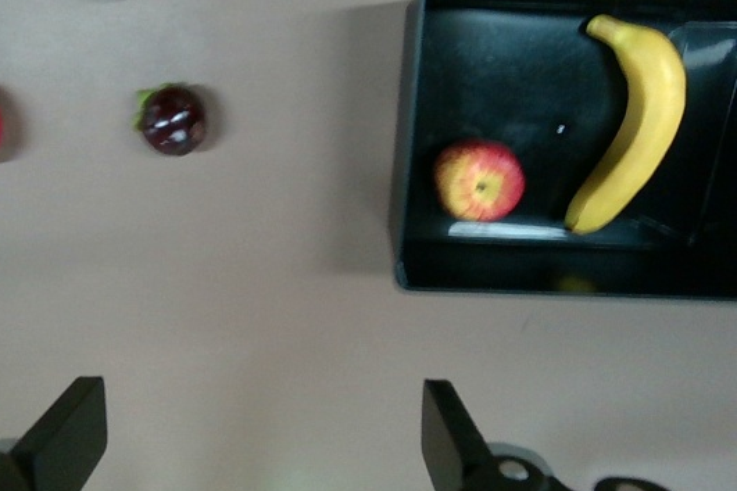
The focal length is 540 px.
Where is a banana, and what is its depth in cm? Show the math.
Location: (651, 65)
Edge pixels: (619, 213), (641, 26)
Size in the image = sqrt((641 - 619)**2 + (213 - 26)**2) = 188 px
Real size ~ 16.0 cm
Distance from the camera = focal length * real size / size in the image = 540 * 16.0 / 188 = 46.0 cm
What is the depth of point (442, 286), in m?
0.441
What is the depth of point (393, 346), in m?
0.564
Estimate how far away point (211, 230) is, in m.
0.530
